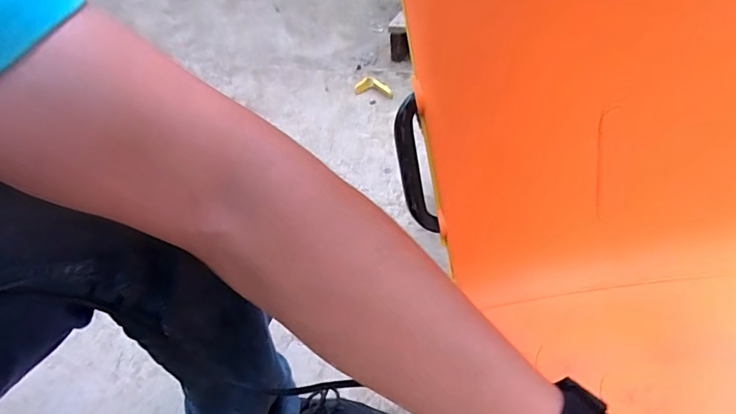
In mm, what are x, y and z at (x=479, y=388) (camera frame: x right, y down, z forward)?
(49, 80, 199)

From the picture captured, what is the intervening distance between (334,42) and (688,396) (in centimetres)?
154.9

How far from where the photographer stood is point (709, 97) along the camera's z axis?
1.189 ft

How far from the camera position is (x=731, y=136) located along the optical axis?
1.244 ft

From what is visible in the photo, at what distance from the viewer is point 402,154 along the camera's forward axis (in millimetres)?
425

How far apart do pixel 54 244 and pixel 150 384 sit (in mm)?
484

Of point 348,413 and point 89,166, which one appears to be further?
point 348,413

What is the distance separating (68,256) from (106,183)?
0.084 metres

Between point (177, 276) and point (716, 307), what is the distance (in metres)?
0.424

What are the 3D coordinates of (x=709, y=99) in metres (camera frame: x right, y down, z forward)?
(0.275, -0.087, 0.364)

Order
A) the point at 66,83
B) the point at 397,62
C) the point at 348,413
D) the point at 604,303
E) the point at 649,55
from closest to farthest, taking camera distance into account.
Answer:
the point at 66,83 → the point at 649,55 → the point at 604,303 → the point at 348,413 → the point at 397,62

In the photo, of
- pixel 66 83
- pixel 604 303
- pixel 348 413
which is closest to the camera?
pixel 66 83

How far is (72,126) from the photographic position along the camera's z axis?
18.8cm

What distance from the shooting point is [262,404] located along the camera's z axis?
401mm

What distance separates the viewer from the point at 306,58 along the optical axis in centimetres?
159.1

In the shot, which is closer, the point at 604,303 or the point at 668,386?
the point at 668,386

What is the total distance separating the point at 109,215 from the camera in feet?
0.684

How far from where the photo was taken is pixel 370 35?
5.476ft

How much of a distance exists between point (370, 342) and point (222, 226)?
3.39 inches

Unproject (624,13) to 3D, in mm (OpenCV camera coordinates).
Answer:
(170, -128, 300)

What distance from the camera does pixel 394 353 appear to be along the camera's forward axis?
0.669 feet

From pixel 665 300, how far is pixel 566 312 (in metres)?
0.081

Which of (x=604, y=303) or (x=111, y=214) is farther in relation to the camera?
(x=604, y=303)
